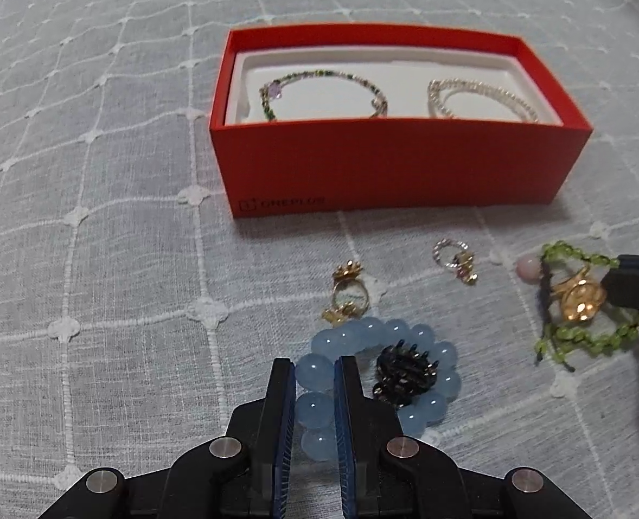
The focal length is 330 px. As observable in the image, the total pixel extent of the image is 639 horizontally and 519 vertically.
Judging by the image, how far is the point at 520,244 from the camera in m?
0.18

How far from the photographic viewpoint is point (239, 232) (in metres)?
0.19

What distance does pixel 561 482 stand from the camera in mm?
119

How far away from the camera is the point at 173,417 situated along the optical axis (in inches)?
5.46

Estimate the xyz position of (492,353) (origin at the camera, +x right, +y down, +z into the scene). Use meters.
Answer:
(0.074, 0.040, 0.154)

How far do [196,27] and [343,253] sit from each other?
0.27 meters

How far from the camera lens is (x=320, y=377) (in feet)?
0.45

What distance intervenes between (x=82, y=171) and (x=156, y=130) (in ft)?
0.18

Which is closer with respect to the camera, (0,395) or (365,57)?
(0,395)

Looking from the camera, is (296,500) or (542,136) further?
(542,136)

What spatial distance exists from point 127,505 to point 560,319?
182mm

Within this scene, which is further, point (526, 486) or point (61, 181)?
point (61, 181)

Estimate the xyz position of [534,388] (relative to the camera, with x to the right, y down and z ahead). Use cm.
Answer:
(9.1, 5.4, 14.4)

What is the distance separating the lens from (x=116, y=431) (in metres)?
0.14

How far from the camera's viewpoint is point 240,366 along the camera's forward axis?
0.495 feet

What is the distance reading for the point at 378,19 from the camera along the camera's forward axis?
1.024 feet

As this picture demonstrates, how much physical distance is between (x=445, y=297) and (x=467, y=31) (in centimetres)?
15.9
